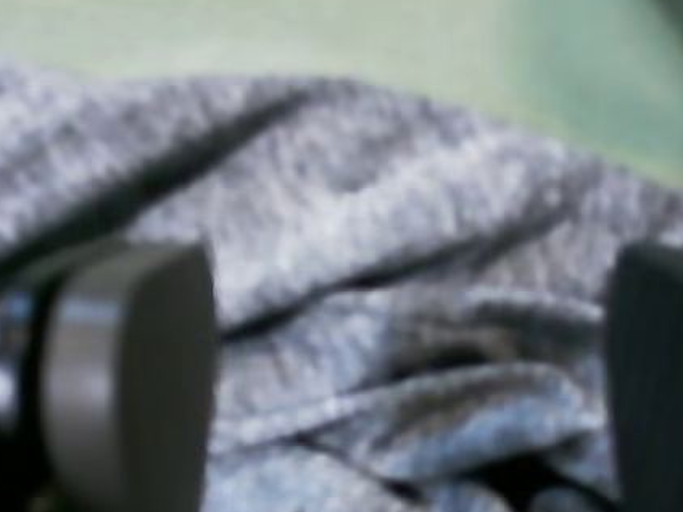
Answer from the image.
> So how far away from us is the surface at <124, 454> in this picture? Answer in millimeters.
82
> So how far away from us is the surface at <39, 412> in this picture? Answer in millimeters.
82
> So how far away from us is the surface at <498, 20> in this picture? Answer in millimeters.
223
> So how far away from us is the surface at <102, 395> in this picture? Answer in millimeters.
80
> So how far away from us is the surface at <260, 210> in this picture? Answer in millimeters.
181
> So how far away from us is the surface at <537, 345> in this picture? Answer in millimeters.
177
